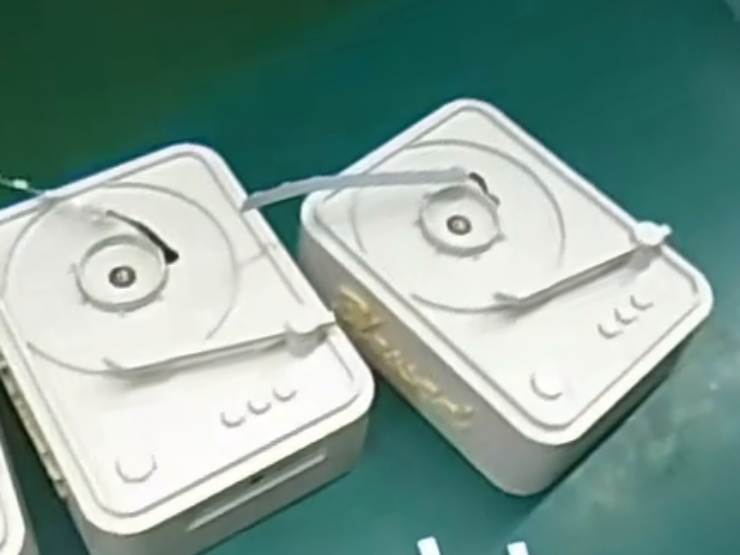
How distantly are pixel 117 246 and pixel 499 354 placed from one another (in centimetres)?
13.2

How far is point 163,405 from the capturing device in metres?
0.316

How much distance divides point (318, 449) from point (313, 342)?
1.33 inches

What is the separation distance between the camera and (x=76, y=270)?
1.119ft

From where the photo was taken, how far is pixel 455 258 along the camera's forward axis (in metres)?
0.363

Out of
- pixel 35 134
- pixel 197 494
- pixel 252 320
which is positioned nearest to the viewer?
pixel 197 494

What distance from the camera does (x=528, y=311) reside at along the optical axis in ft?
1.151

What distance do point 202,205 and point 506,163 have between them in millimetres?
112

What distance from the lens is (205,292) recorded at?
1.126 feet

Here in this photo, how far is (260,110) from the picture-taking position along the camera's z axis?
0.593 meters

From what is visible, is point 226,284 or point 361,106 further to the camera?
point 361,106

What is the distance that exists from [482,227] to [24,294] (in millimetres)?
157

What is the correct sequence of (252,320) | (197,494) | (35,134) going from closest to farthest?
(197,494)
(252,320)
(35,134)

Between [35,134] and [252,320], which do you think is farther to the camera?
[35,134]

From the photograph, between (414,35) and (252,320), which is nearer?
(252,320)

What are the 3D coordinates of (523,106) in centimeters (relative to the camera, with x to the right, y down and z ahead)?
(8.2, -9.1, 55.4)

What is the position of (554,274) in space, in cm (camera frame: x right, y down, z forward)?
(6.4, -0.1, 36.2)

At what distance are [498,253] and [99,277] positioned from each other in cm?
13.6

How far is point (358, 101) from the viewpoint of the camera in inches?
23.19

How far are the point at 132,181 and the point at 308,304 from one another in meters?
0.078

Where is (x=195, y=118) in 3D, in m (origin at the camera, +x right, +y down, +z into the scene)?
(-0.100, -0.091, 0.595)

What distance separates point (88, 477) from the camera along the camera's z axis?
302mm

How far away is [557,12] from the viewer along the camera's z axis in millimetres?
547
